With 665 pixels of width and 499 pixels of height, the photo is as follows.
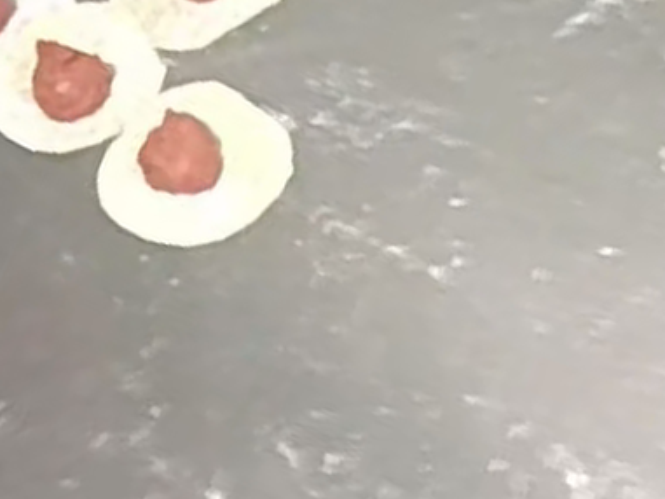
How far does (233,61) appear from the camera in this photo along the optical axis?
662mm

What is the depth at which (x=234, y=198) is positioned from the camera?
2.040ft

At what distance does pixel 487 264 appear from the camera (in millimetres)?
578

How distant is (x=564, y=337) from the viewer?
1.819 ft

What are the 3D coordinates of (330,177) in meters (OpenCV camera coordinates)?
(0.000, -0.033, 0.619)

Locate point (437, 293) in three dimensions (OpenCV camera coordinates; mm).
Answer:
(44, 19, 576)

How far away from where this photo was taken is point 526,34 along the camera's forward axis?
64.2 centimetres

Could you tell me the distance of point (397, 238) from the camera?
59.5 cm

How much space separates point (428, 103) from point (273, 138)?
0.073 m

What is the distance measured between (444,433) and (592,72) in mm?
188

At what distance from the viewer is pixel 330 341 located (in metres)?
0.579

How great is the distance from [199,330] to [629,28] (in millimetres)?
241

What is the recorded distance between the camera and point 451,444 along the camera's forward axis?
0.544m

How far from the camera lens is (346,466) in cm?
55.2

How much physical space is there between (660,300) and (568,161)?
3.19 inches

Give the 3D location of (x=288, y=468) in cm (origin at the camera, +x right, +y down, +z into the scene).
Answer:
(-1.6, 8.6, 55.6)

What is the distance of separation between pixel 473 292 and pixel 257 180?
117mm

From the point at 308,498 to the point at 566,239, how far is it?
0.150 meters
